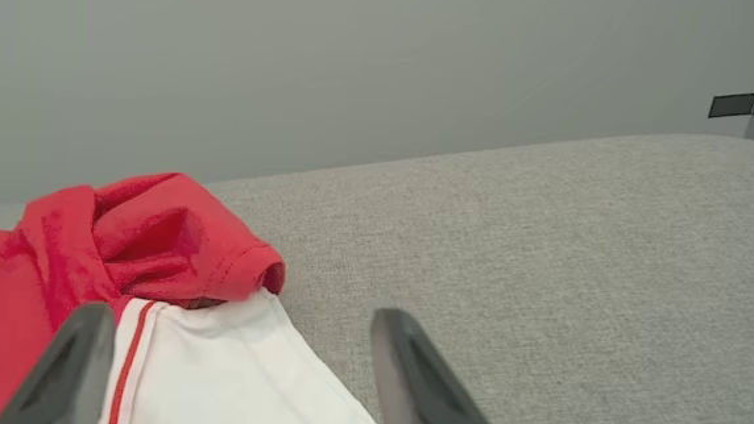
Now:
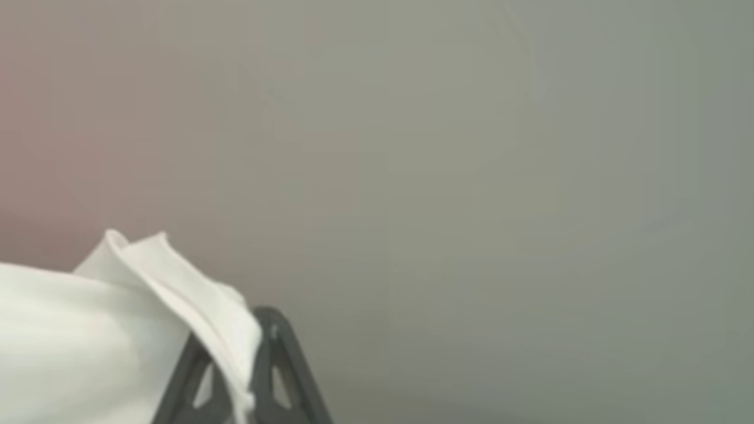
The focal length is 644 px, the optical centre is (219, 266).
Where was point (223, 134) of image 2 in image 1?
[294, 42]
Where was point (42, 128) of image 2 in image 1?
[183, 76]
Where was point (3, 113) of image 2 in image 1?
[158, 74]
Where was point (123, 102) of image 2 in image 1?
[229, 41]
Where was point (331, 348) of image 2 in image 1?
hidden
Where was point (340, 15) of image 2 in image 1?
out of view
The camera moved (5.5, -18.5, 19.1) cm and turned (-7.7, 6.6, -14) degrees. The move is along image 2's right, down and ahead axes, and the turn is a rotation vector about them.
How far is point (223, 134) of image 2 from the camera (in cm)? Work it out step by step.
Same point in image 1: (294, 42)
Lens distortion: small
With the camera's turn undone = (294, 42) rotated by (7.7, -6.6, 14) degrees = (287, -39)
Shift in y = -39 - 134 = -173 px
Pixels from centre = -39 - 266 = -305 px
Depth = (focal length × move down - pixels from centre × move ahead) / shift = (644 × (-18.5) - (-305) × 19.1) / (-173) = (-11914 - (-5825.5)) / (-173) = -6088.5 / (-173) = 35.2 cm
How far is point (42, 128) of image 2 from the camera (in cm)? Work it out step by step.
Same point in image 1: (183, 76)
Lens distortion: small
With the camera's turn undone = (183, 76) rotated by (7.7, -6.6, 14) degrees = (166, -37)
Shift in y = -37 - 128 = -165 px
Pixels from centre = -37 - 266 = -303 px
Depth = (focal length × move down - pixels from centre × move ahead) / shift = (644 × (-18.5) - (-303) × 19.1) / (-165) = (-11914 - (-5787.3)) / (-165) = -6126.7 / (-165) = 37.1 cm
